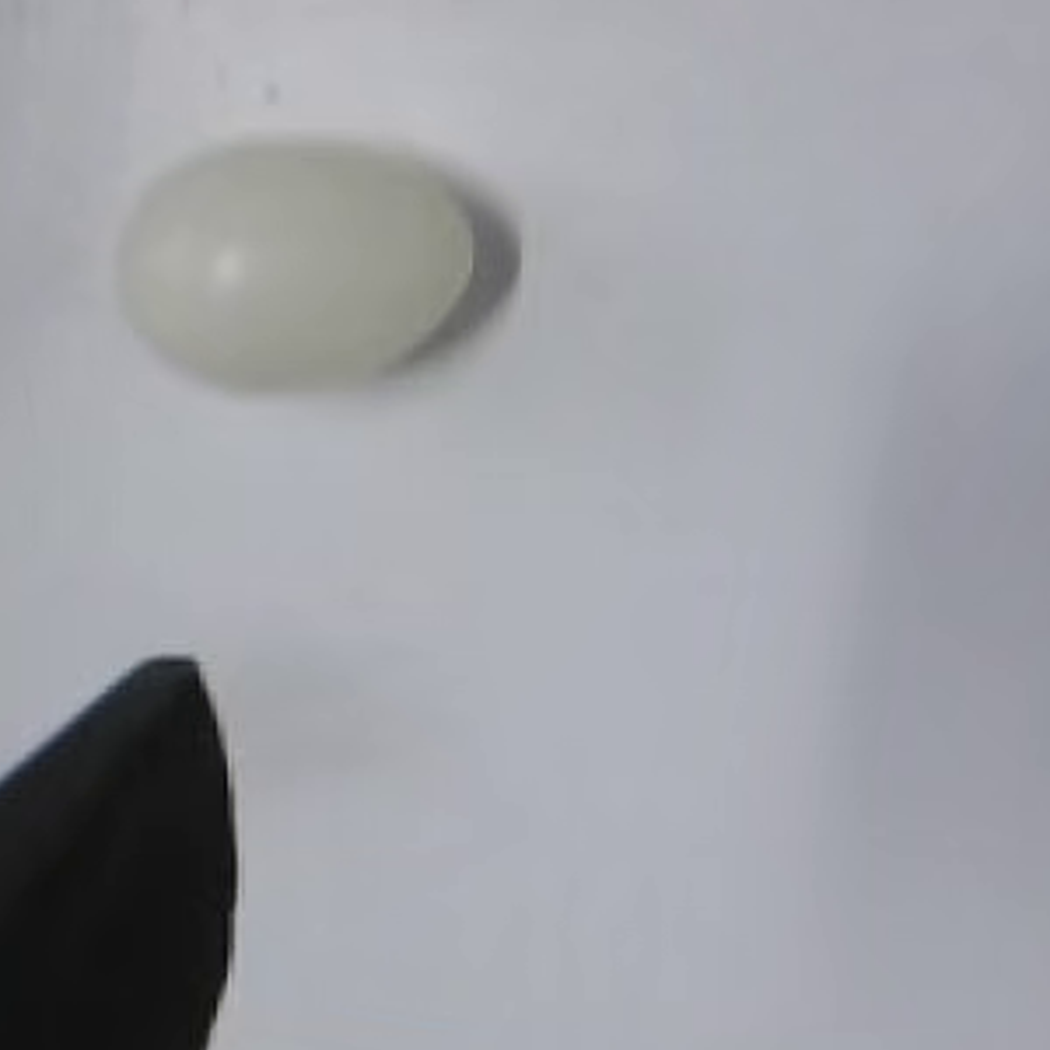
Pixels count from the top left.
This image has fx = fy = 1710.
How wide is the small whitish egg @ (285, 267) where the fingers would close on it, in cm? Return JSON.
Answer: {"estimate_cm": 5.7}
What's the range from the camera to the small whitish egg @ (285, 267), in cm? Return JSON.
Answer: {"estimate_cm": 27.0}
